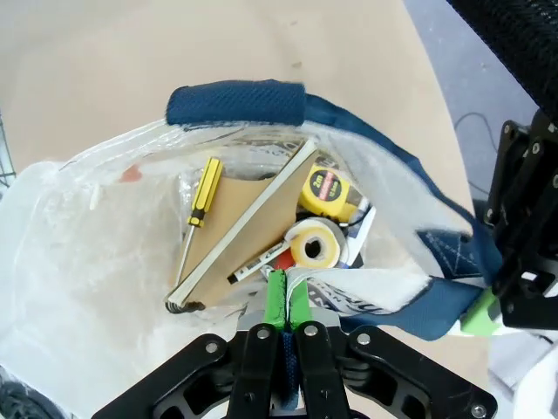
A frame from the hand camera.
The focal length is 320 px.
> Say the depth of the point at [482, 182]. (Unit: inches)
58.6 inches or so.
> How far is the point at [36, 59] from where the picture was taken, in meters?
About 0.318 meters from the camera.
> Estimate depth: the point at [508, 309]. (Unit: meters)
Looks like 0.119 meters.
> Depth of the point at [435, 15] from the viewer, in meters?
Around 1.319 meters.
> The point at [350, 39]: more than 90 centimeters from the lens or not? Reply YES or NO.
NO
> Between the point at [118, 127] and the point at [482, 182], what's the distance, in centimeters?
~173.8 centimeters
